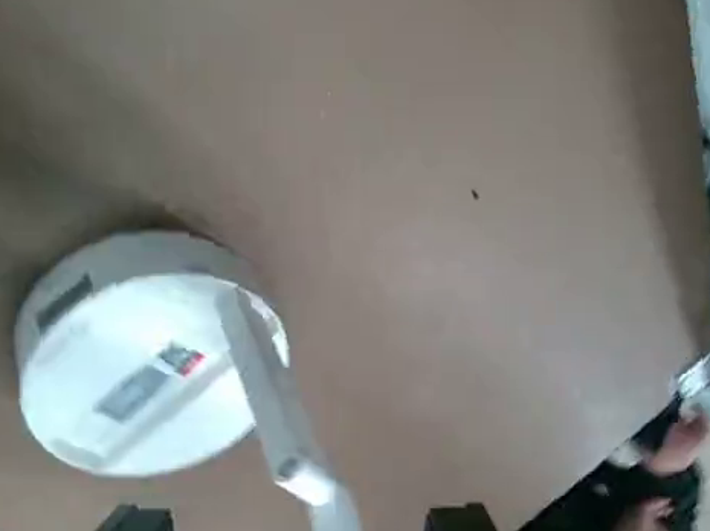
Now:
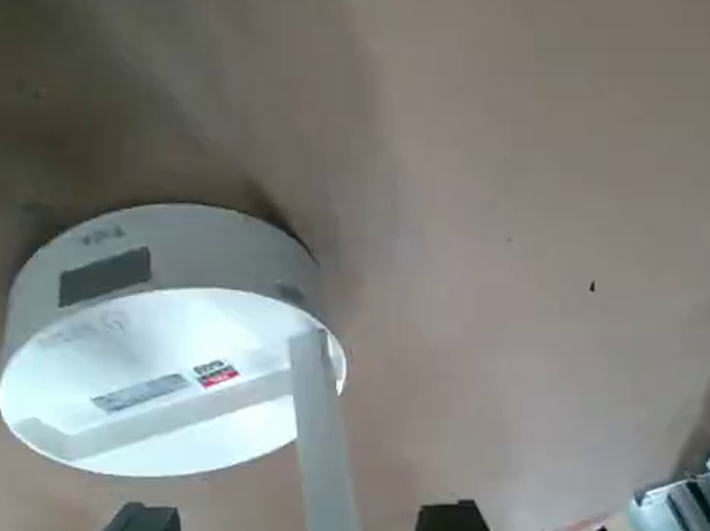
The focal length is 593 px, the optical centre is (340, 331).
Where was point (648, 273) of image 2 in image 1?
[517, 165]
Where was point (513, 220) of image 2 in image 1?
[367, 162]
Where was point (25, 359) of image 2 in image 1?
[30, 385]
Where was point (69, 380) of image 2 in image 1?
[71, 392]
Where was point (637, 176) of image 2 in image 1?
[446, 90]
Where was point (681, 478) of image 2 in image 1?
[706, 352]
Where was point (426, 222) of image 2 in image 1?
[297, 188]
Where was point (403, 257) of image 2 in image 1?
[297, 223]
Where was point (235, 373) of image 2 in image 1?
[201, 355]
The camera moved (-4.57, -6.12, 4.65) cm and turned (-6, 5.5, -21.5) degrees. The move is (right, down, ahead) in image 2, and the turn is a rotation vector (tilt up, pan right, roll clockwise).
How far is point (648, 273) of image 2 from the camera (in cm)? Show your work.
Match in image 1: (517, 165)
Lens distortion: small
Without the rotation = (517, 165) rotated by (6, -5.5, 21.5) degrees = (521, 170)
Shift in x = 521 − 648 = -127 px
Pixels from centre = 521 − 340 = 181 px
Depth = (focal length × move right − pixels from centre × move ahead) / shift = (593 × (-4.57) − 181 × 4.65) / (-127) = (-2710.01 − 841.65) / (-127) = -3551.66 / (-127) = 28.0 cm
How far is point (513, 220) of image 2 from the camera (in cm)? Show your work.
Match in image 1: (367, 162)
Lens distortion: small
Without the rotation = (367, 162) rotated by (6, -5.5, 21.5) degrees = (385, 107)
Shift in x = 385 − 513 = -128 px
Pixels from centre = 385 − 340 = 45 px
Depth = (focal length × move right − pixels from centre × move ahead) / shift = (593 × (-4.57) − 45 × 4.65) / (-128) = (-2710.01 − 209.25) / (-128) = -2919.26 / (-128) = 22.8 cm
